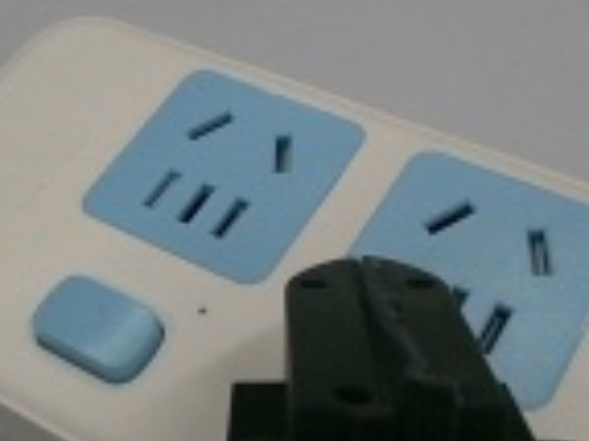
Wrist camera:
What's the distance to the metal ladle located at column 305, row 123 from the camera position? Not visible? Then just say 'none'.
none
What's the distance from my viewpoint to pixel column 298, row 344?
About 9 centimetres.
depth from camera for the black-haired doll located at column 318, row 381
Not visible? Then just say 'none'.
none
